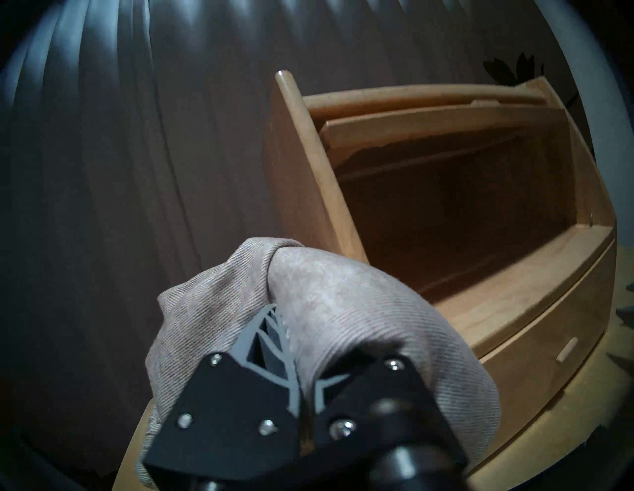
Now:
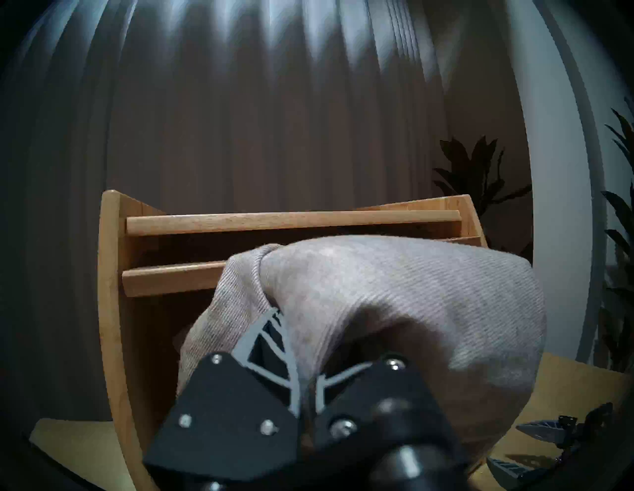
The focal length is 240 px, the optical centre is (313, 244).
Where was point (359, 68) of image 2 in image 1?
[381, 9]
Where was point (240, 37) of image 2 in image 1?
[260, 8]
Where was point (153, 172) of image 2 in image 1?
[216, 151]
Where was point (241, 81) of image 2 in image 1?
[274, 47]
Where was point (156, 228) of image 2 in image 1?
[326, 103]
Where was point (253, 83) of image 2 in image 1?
[286, 46]
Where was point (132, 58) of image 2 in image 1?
[164, 52]
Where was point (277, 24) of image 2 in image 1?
out of view
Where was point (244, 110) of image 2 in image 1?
hidden
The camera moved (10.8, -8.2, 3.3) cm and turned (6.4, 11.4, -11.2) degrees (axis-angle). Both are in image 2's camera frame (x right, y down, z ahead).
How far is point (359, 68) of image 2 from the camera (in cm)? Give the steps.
Match in image 1: (381, 9)
Lens distortion: too large to triangulate
Depth ~ 122.7 cm
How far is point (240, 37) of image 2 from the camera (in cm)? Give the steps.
Match in image 1: (260, 8)
Lens distortion: too large to triangulate
Depth ~ 95.9 cm
